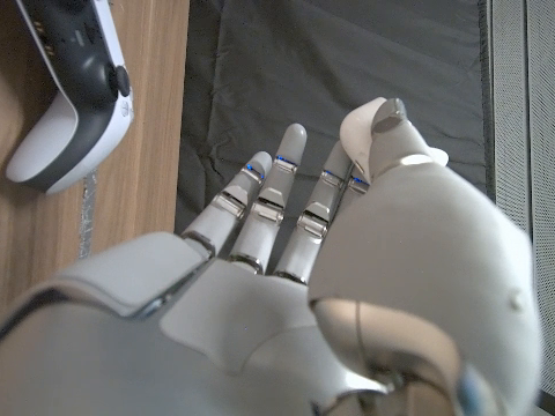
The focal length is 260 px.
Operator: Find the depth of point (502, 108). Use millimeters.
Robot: 1294 millimetres
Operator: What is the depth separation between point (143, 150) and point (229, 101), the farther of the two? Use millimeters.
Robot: 198 millimetres
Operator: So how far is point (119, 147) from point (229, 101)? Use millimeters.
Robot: 308 millimetres
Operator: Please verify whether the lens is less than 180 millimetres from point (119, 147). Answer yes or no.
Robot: No
